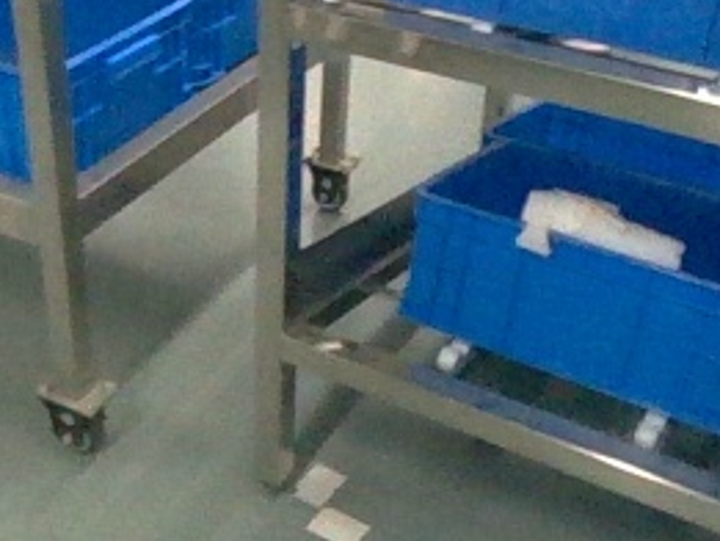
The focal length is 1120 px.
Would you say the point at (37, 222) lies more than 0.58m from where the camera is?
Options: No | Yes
Yes
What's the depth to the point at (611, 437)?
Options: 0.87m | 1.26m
1.26m
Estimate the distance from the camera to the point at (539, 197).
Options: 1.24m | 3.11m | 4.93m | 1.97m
1.24m
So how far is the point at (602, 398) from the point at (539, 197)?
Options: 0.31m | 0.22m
0.31m
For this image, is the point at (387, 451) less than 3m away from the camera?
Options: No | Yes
Yes
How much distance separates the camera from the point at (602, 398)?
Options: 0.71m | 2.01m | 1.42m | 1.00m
1.42m
